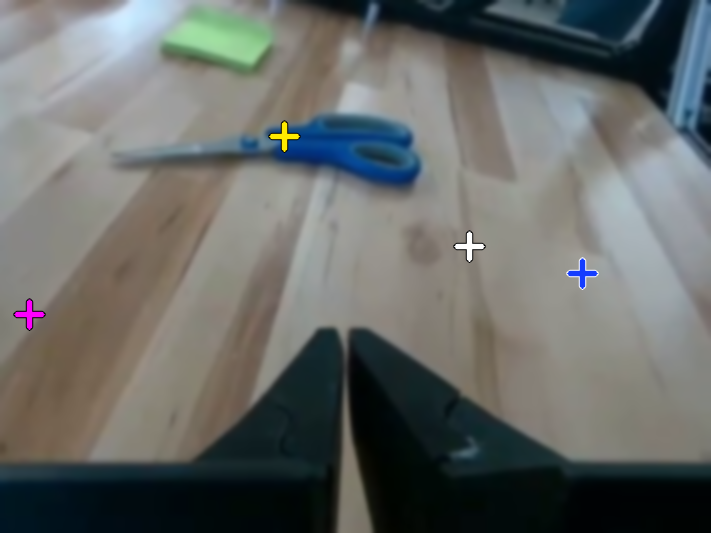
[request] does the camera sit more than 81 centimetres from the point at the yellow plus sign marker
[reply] No.
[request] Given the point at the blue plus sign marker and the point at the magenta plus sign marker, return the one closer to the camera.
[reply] The point at the magenta plus sign marker is in front.
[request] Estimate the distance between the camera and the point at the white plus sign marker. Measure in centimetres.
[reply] It's roughly 30.5 centimetres from the lens.
